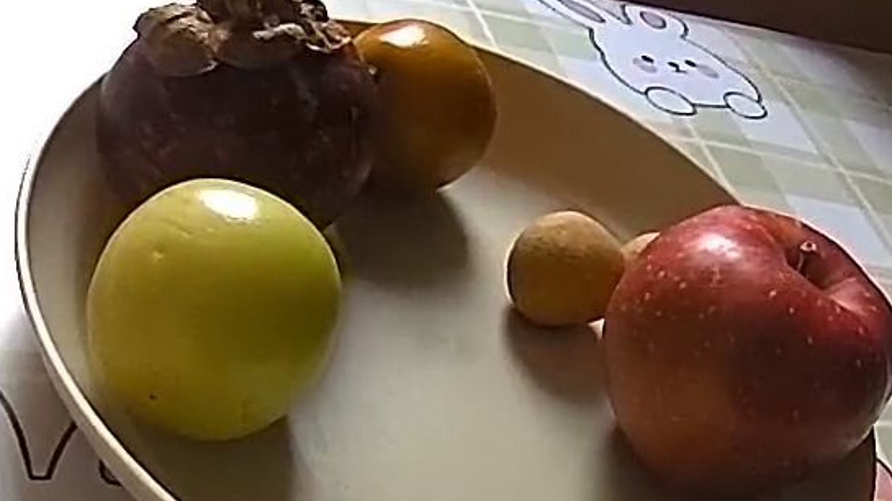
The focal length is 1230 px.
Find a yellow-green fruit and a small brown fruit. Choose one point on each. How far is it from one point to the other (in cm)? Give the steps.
Yellow-green fruit: at (213, 305), depth ~ 20.8 cm
Small brown fruit: at (565, 264), depth ~ 28.0 cm
Difference across the image ~ 7.2 cm
Depth difference = 28.0 - 20.8 = 7.2 cm
Straight-line distance = sqrt(difference across the image**2 + depth difference**2) = sqrt(7.2**2 + 7.2**2) = 10.2 cm
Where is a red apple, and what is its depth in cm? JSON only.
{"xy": [750, 346], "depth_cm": 23.0}
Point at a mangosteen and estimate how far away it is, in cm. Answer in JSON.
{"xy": [238, 113], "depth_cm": 23.4}
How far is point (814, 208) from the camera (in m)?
0.391
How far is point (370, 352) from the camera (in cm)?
26.7
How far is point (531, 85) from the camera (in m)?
0.325
